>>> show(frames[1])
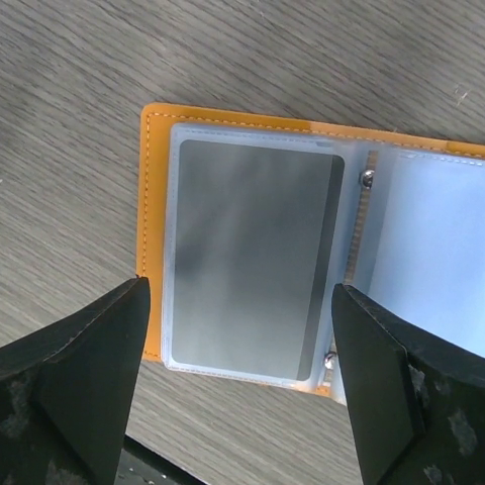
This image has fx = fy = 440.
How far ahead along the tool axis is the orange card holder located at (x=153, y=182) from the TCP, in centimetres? 4
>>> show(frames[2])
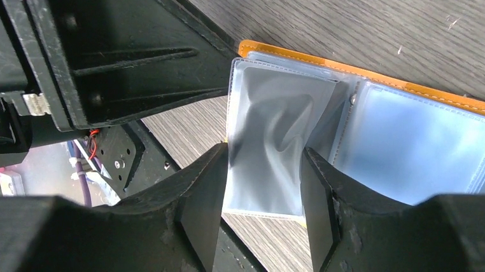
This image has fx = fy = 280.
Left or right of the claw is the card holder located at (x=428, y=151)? right
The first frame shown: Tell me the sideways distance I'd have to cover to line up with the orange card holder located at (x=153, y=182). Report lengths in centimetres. left: 3
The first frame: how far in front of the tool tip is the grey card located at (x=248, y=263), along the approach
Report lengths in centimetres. 1
